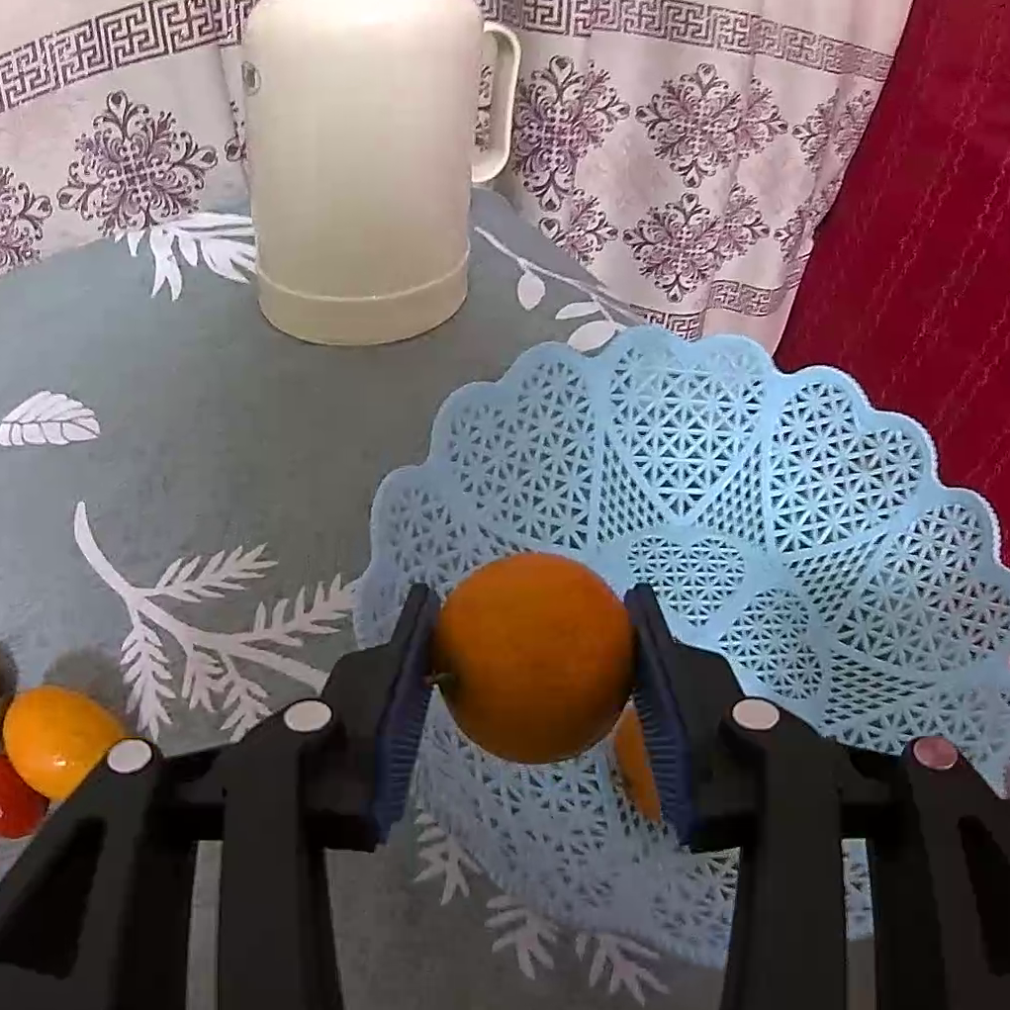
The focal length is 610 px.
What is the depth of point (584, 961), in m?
0.125
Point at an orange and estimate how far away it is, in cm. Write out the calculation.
Location: (530, 634)
Edge pixels: (441, 682), (630, 633)
Span in the image = sqrt((630 - 441)^2 + (682 - 633)^2) = 195 px
Actual span ≈ 3.4 cm
Depth = focal length * actual span / span in the image = 610 * 3.4 / 195 = 10.6 cm
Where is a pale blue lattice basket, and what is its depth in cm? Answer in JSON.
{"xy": [788, 518], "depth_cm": 23.2}
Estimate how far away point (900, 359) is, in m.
0.832
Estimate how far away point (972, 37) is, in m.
0.574
